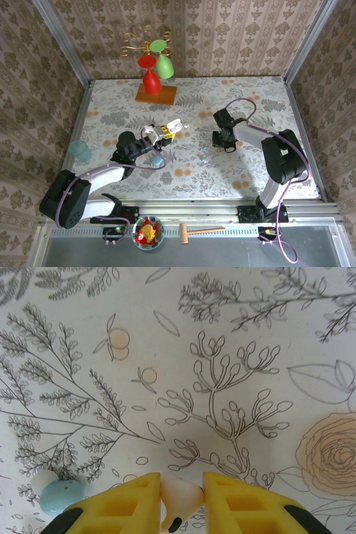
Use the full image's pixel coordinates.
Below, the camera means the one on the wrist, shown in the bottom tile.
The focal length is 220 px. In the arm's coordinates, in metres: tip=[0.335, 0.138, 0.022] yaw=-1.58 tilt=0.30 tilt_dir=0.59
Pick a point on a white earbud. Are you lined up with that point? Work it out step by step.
White earbud: at (179, 502)
Going straight down, the gripper lands at: (182, 483)
Error right in the picture ≈ -0.001 m
Error up in the picture ≈ -0.005 m
Picture right, in the arm's axes = (cos(yaw), sin(yaw)) = (cos(-1.58), sin(-1.58)) = (-0.009, -1.000)
Picture up, in the arm's axes = (-sin(yaw), cos(yaw)) = (1.000, -0.009)
Move = error right · picture right + error up · picture up = -0.001 · (-0.009, -1.000) + (-0.005) · (1.000, -0.009) = (-0.005, 0.001) m
New position = tip + move = (0.335, 0.138) + (-0.005, 0.001) = (0.330, 0.139) m
Distance to move = √((-0.005)² + 0.001²) = 0.005 m
Lined up (within 0.02 m)? 0.005 < 0.02, so yes
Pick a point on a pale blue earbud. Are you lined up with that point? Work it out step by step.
Pale blue earbud: at (60, 496)
Going straight down, the gripper lands at: (182, 483)
Error right in the picture ≈ -0.059 m
Error up in the picture ≈ -0.011 m
Picture right, in the arm's axes = (cos(yaw), sin(yaw)) = (cos(-1.58), sin(-1.58)) = (-0.009, -1.000)
Picture up, in the arm's axes = (-sin(yaw), cos(yaw)) = (1.000, -0.009)
Move = error right · picture right + error up · picture up = -0.059 · (-0.009, -1.000) + (-0.011) · (1.000, -0.009) = (-0.010, 0.059) m
New position = tip + move = (0.335, 0.138) + (-0.010, 0.059) = (0.325, 0.197) m
Distance to move = √((-0.010)² + 0.059²) = 0.060 m
Lined up (within 0.02 m)? 0.060 ≥ 0.02, so no
